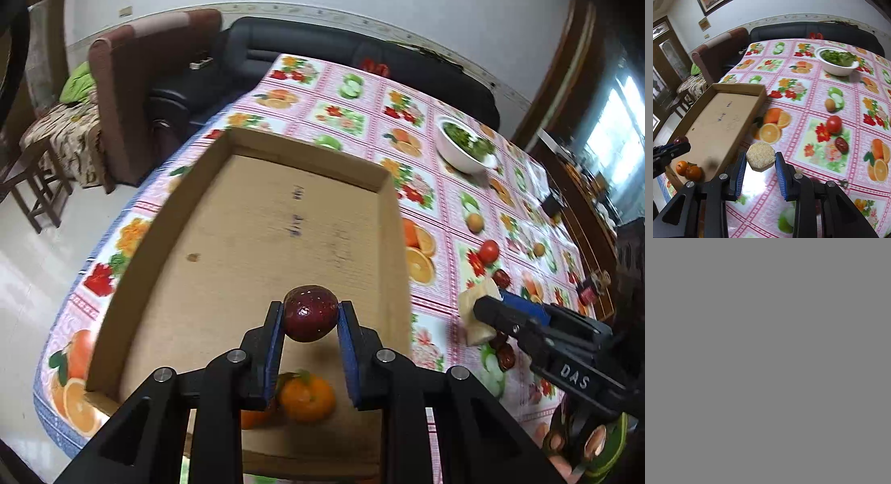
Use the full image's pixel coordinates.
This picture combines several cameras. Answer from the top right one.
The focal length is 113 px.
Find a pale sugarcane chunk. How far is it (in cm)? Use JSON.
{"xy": [761, 158], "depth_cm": 11.1}
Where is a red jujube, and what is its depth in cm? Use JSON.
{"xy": [842, 144], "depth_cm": 15.0}
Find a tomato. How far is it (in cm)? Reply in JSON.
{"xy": [834, 124], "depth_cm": 16.5}
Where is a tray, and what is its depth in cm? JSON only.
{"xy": [724, 121], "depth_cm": 27.0}
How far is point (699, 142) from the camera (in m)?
0.251
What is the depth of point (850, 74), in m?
0.249
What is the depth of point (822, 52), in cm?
27.1
